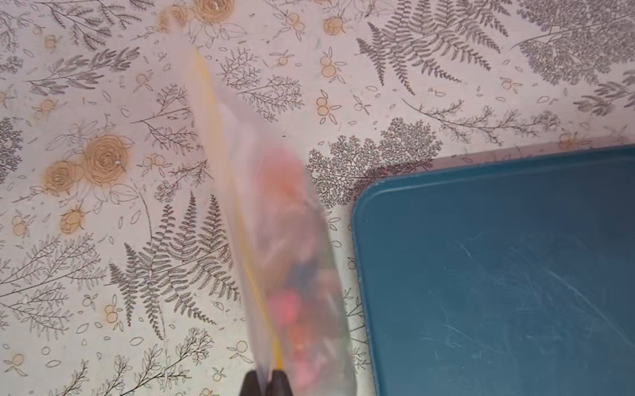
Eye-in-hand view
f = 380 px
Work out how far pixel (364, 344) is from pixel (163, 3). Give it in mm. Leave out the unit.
330
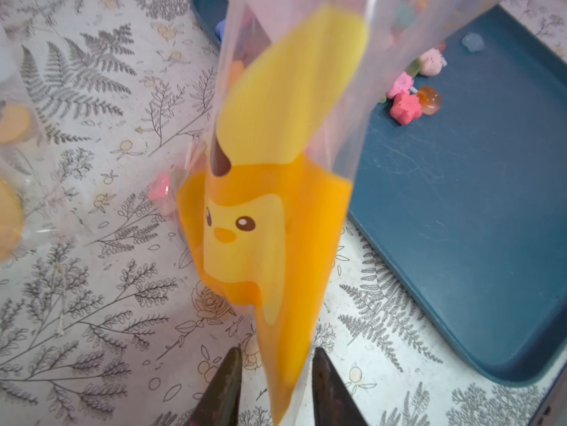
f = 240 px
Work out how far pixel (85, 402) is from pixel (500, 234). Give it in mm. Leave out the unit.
285
